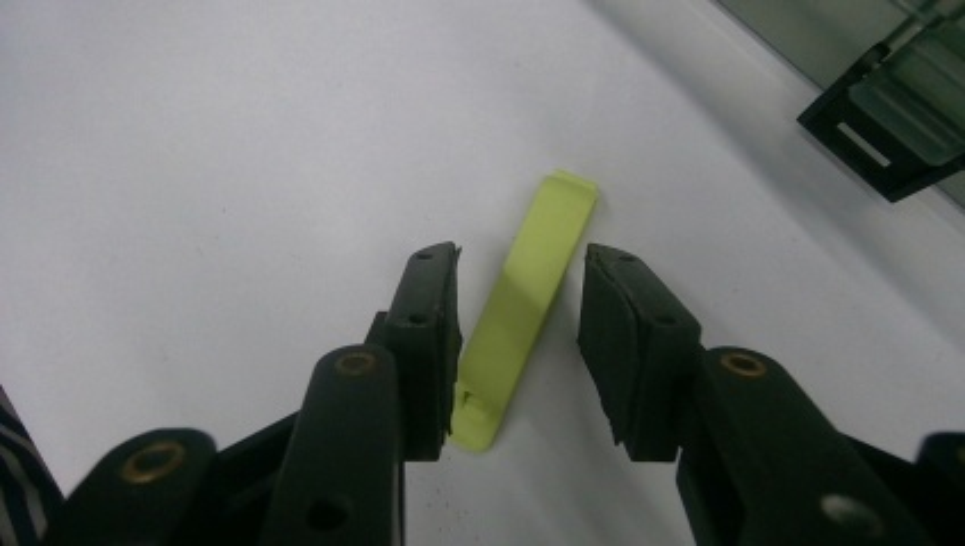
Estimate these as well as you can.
- Check the length of the green strip. Measure in centimeters. Roughly is fine.
- 7 cm
- Estimate the camera's range to the green strip. Measure in centimeters. Roughly is fine.
- 11 cm
